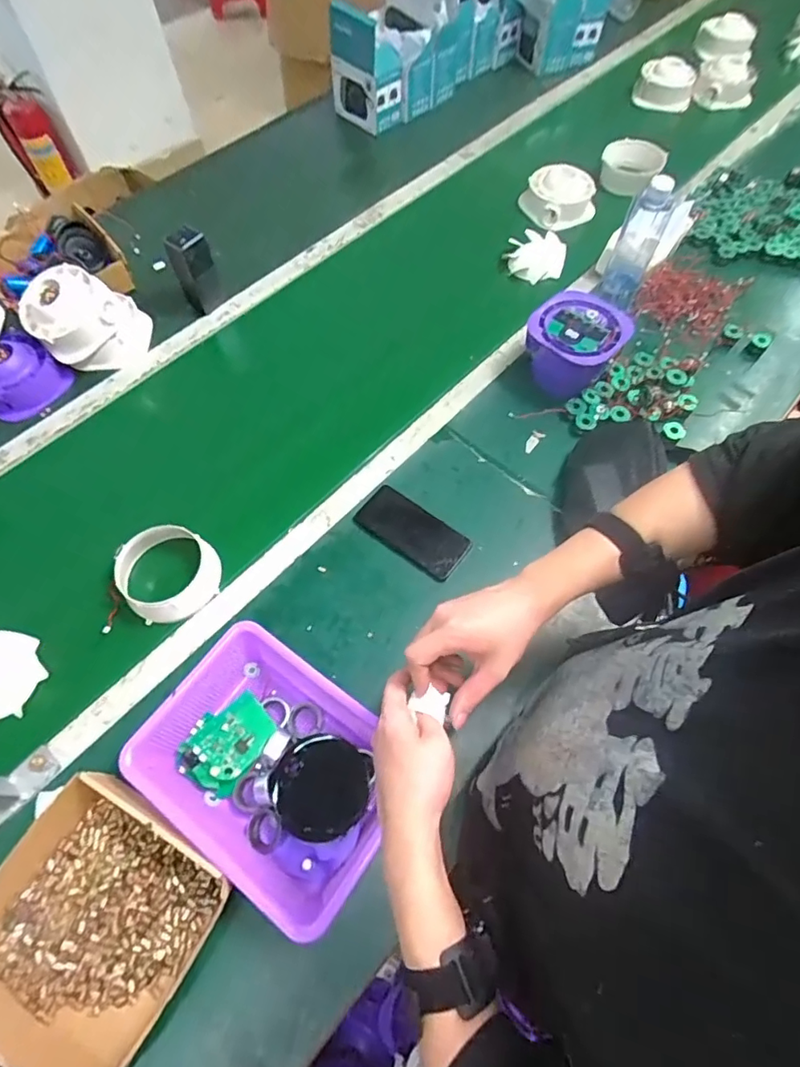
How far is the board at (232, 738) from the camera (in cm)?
60.6
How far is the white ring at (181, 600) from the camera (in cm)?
70.0
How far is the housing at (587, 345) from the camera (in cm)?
86.2
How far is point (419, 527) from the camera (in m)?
0.75
